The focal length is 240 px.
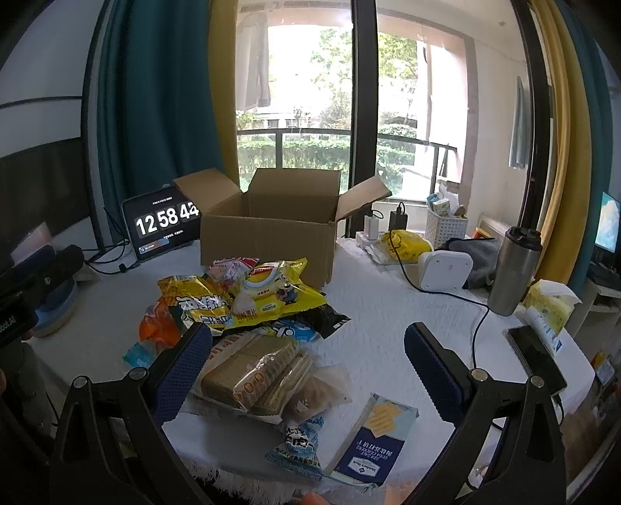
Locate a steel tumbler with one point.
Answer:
[514,272]

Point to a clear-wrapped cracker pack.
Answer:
(256, 369)

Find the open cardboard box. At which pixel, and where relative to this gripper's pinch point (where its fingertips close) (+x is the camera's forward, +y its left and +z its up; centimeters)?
(272, 233), offset (31.7, 6.6, 7.6)

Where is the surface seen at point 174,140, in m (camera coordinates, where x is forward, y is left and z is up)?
(0.553, 0.377, 0.328)

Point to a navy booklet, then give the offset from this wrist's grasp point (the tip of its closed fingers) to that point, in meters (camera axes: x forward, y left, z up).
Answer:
[373,451], offset (0.039, -0.064, -0.155)

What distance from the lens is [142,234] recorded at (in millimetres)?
527

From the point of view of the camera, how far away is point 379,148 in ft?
6.582

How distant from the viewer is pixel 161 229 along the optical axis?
564mm

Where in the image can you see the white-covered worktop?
(388,311)

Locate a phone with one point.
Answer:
[538, 359]

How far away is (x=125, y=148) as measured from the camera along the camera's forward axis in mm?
532

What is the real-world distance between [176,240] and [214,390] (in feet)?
1.711

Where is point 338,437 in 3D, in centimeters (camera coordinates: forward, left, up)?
(20.4, -3.4, -19.9)

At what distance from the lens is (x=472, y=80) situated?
139.1cm

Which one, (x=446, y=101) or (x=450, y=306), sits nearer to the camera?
(x=450, y=306)

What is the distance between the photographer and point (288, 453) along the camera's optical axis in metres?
0.163

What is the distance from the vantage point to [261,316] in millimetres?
274

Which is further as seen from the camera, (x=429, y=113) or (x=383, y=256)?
(x=429, y=113)

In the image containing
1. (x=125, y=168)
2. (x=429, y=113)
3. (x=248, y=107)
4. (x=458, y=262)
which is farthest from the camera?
(x=429, y=113)

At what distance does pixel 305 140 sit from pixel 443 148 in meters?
1.390

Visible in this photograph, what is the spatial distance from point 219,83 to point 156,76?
0.206 metres

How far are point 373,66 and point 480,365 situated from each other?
0.774 metres

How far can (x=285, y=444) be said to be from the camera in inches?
6.81
